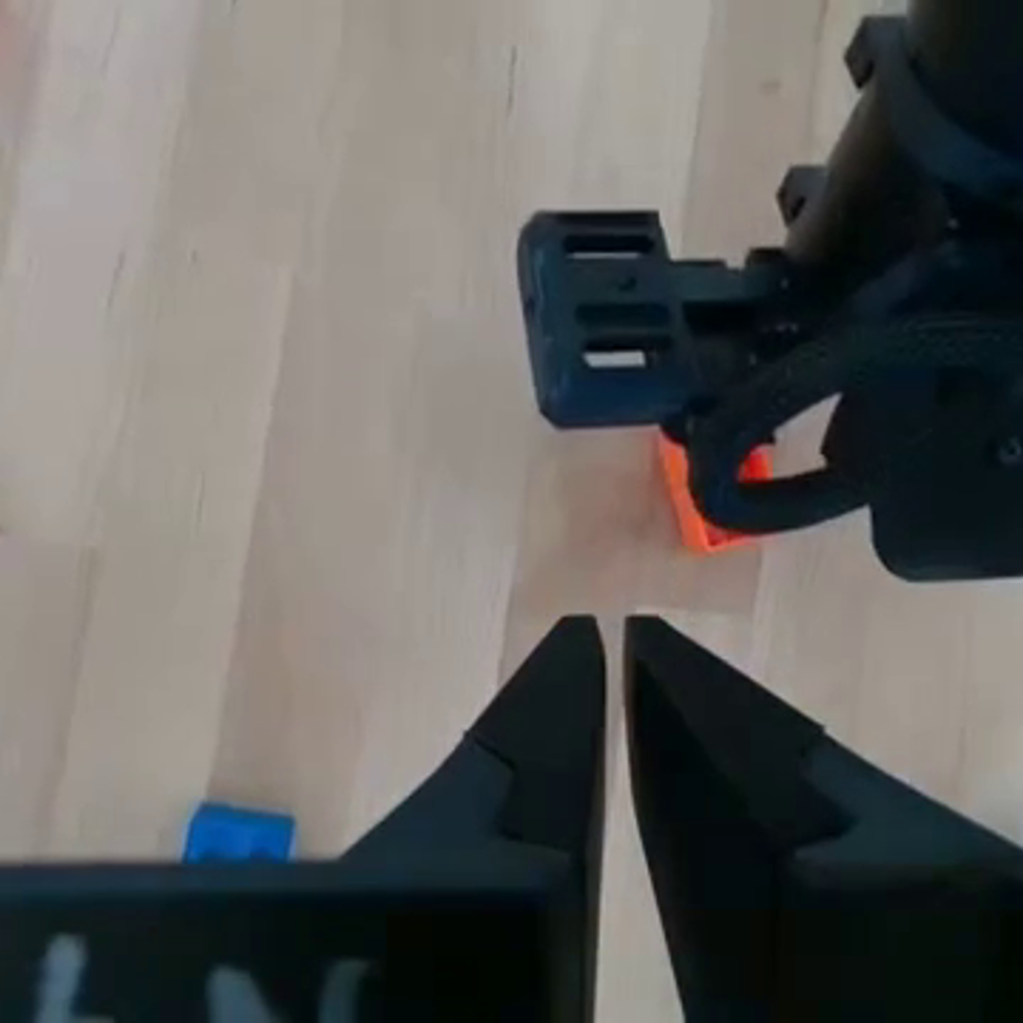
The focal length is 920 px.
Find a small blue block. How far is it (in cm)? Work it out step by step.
Location: (234, 836)
Endpoints: (188, 834), (294, 834)
Span in pixels = 294 - 188 = 106 px
Physical span ≈ 3.3 cm
Distance from the camera = focal length × physical span / span in pixels = 920 × 3.3 / 106 = 28.6 cm
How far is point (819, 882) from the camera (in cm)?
5.5
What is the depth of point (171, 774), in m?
0.308
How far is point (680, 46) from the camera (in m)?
0.362
